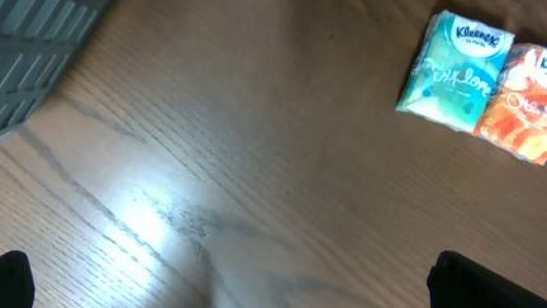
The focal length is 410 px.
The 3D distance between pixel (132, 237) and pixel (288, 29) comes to 8.2 in.
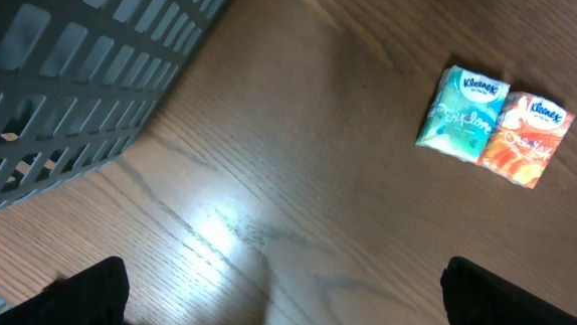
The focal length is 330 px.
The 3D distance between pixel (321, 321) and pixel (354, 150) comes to 7.2 in.
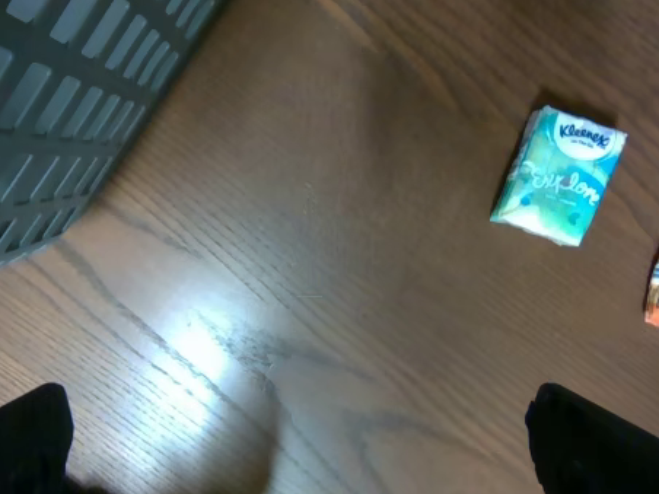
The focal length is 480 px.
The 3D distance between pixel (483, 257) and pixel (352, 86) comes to 5.7 in.
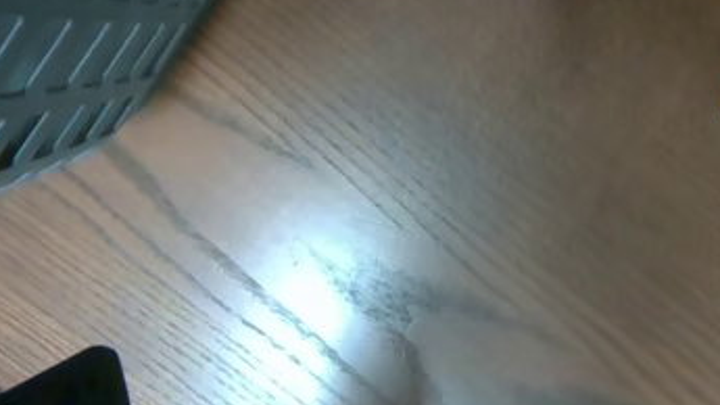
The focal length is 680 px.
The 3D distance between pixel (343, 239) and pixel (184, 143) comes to 3.6 in.
